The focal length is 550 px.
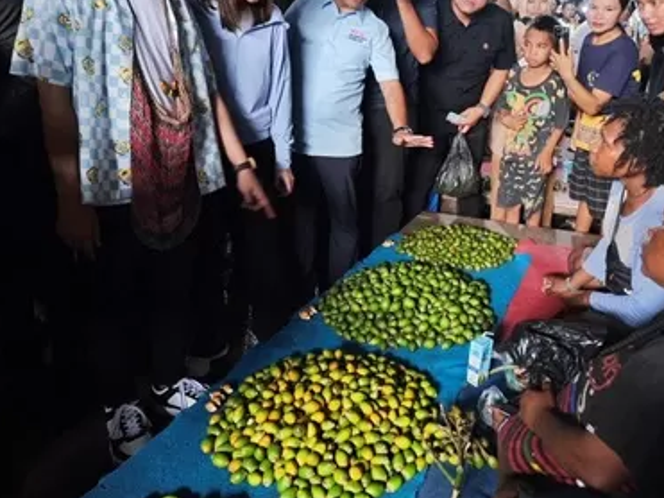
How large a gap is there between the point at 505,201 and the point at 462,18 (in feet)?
5.13

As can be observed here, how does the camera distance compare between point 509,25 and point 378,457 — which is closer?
point 378,457

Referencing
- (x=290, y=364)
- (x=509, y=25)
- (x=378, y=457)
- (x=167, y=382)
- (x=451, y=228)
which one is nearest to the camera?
(x=378, y=457)

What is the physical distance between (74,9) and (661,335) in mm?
2242

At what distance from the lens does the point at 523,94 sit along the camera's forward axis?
13.9 ft

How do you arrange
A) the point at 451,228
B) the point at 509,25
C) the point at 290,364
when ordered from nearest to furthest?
the point at 290,364 < the point at 451,228 < the point at 509,25

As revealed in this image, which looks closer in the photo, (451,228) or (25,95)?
(25,95)

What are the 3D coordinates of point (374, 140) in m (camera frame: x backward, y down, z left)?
(-3.89, -0.80, -0.32)

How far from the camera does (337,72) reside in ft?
10.9

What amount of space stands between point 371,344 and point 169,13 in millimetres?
1626

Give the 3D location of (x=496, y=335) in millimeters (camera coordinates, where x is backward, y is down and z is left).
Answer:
(-2431, 369, -728)

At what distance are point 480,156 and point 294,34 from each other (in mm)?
1938

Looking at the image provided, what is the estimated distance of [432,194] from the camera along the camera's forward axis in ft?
15.1

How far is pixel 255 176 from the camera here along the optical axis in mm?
2853

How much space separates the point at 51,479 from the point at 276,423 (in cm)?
139

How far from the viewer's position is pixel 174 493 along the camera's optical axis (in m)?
1.71

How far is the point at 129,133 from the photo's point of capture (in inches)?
85.6

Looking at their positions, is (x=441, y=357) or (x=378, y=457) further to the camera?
(x=441, y=357)

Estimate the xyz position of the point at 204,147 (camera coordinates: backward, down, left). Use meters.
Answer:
(-2.53, -0.48, 0.59)

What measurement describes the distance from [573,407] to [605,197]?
276 centimetres

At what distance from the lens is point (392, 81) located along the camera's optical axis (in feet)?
11.3

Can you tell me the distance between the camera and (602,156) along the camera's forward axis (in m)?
2.32

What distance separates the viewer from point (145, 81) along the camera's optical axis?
86.3 inches
